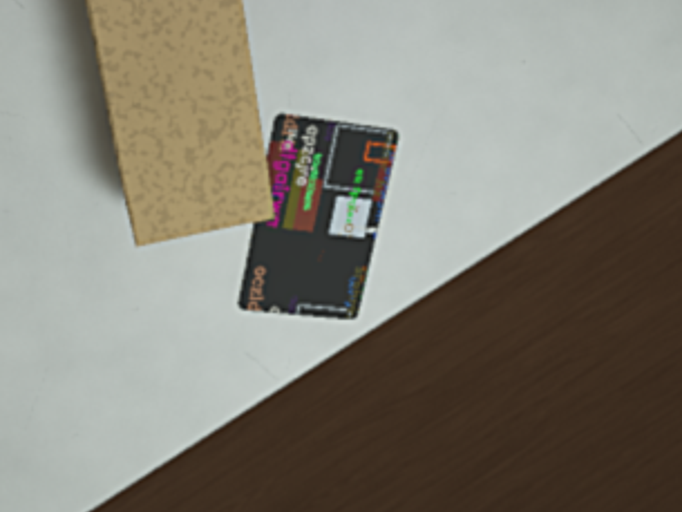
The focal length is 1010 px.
Estimate the distance that separates the box at pixel column 177, row 86 and the card at pixel column 318, row 217. (Unit: centimeters) A rough figure will do. Answer: 10
Determine the distance from pixel column 103, row 137 to pixel column 186, row 148. (Unit: centimeters) A rough figure will do. Answer: 5
Depth reading at the box at pixel column 177, row 86 in centimeters? A rough figure will do. Answer: 33
From the camera, how far is the card at pixel column 318, row 217 in centimeters? A rough figure will do. Answer: 42
How far would I have to move to get from pixel column 392, row 90 to pixel column 376, row 27 in a straight line in centimeters? A rough figure will do. Answer: 3
Please report the distance between the lens and pixel column 392, row 90. (Unit: centimeters) A rough figure will do. Answer: 41
